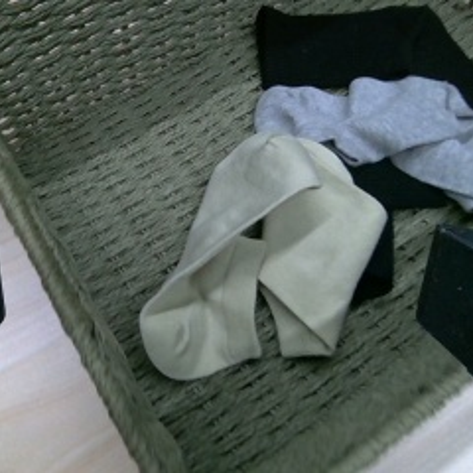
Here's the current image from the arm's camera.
If this photo were rotated a full 360 degrees, would the grey socks at pixel <414, 135> end up to the right or left of the beige socks at pixel <276, 257>? Right
If this photo were printed as a transparency, would the grey socks at pixel <414, 135> appear on the left or right when viewed face-down? Left
